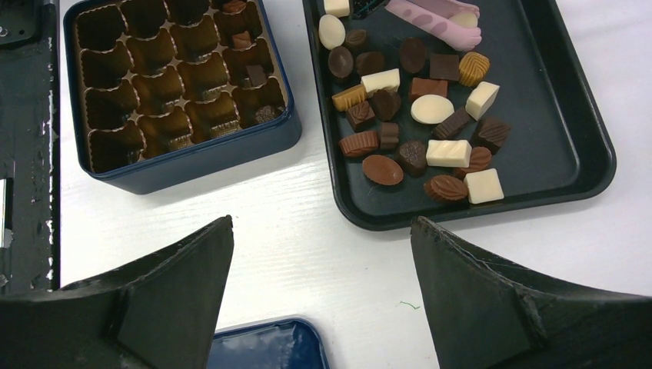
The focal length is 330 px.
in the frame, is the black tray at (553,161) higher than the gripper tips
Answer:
Yes.
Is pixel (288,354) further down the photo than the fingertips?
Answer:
Yes.
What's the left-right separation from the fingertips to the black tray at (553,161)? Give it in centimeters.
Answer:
I'd say 21.3 cm to the right.
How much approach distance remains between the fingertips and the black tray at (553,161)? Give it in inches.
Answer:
5.0 in in the pointing direction.
